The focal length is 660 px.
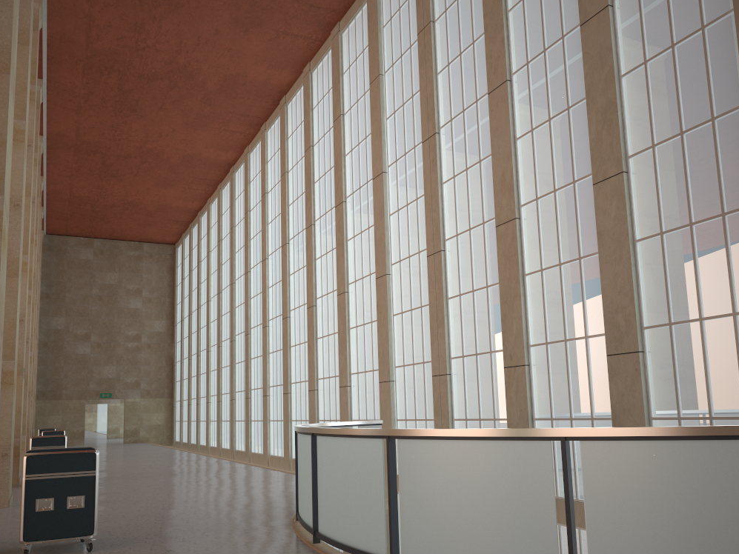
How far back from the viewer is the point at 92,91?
3160cm

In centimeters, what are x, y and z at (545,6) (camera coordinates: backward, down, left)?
(-1554, -623, -407)

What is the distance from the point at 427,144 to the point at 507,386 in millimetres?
7952

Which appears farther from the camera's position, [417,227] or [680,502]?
[417,227]

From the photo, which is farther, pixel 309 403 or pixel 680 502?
pixel 309 403

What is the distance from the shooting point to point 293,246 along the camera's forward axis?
30.6 m

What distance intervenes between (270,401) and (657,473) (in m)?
28.0

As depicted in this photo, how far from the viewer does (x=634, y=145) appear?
12.8 m

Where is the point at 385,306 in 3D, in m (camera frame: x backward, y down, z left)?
(-21.46, 0.97, -0.53)

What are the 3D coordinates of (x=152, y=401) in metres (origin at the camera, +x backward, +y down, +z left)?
(-55.62, 10.62, 18.58)

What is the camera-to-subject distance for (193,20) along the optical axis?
26.3 meters

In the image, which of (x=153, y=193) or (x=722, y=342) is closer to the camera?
(x=722, y=342)

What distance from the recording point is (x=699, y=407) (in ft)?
36.3

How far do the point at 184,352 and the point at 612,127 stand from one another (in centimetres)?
4562

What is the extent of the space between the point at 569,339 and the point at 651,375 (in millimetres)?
2196

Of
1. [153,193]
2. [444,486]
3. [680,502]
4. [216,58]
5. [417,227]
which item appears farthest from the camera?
[153,193]

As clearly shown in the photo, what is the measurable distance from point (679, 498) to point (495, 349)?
417 inches

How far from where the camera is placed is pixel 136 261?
57400 mm

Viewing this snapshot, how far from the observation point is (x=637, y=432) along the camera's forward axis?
5900 millimetres

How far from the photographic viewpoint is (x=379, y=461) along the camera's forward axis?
814 cm

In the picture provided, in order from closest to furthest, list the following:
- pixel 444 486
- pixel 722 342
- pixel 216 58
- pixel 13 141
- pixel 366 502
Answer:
1. pixel 444 486
2. pixel 366 502
3. pixel 722 342
4. pixel 13 141
5. pixel 216 58

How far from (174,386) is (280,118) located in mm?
31333

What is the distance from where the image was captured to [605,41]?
13553 mm
